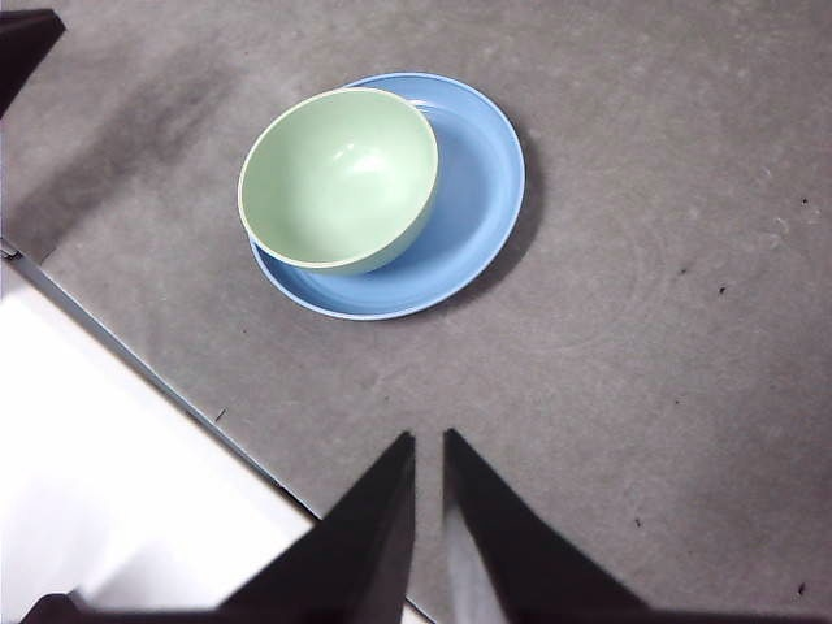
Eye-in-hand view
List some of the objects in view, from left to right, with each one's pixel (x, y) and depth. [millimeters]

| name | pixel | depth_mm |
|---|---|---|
| light green bowl | [343, 181] | 436 |
| blue plate | [480, 190] | 413 |

